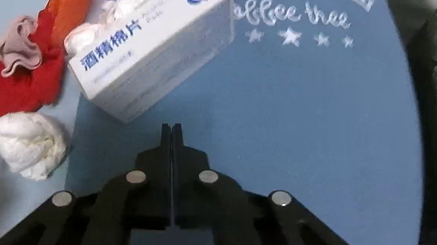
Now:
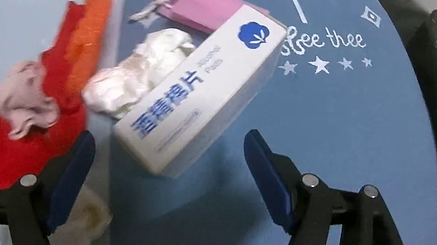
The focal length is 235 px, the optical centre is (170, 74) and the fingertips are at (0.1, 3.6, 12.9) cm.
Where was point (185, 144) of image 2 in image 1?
[115, 78]
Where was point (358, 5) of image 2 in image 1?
out of view
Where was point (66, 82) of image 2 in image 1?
[51, 33]
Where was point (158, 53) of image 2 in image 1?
[124, 10]
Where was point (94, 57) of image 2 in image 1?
[76, 13]
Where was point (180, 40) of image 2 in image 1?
[144, 0]
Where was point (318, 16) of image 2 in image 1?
out of view
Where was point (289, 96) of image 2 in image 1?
[250, 62]
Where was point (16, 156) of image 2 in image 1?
[7, 94]
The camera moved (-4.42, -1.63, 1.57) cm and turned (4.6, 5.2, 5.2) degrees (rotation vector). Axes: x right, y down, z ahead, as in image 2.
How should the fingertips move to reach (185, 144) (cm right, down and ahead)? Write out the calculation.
Match in image 1: (115, 78)
Lens distortion: small
Without the rotation = (115, 78) rotated by (-4.6, -5.2, -5.2) degrees = (93, 103)
Shift in x = 93 - 185 = -92 px
Pixels from centre = 93 - 170 = -77 px
Depth = (focal length · move right - pixels from centre · move ahead) / shift = (235 · (-4.42) - (-77) · 1.57) / (-92) = (-1038.7 - (-120.89)) / (-92) = -917.81 / (-92) = 10.0 cm
Right of the camera = (x - centre x) · depth / focal length = (185 - 170) · 10.0 / 235 = 0.6 cm
Down from the camera = (y - centre y) · depth / focal length = (144 - 74) · 10.0 / 235 = 3.0 cm
Offset = (right, down, depth) - fingertips = (0.6, 3.0, 10.0) - (0.1, 3.6, 12.9) = (0.5, -0.6, -2.9) cm
Would the fingertips close on that exact spot? maybe
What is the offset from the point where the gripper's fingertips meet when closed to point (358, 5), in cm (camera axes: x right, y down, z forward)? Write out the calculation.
Match in image 1: out of view, so can't triangulate
Estimated depth ≈ 18.8 cm
Right of the camera ≈ 20.8 cm
Down from the camera ≈ -7.7 cm
Offset = (right, down, depth) - fingertips = (20.8, -7.7, 18.8) - (0.1, 3.6, 12.9) = (20.7, -11.3, 5.9) cm
Would the fingertips close on that exact spot? no
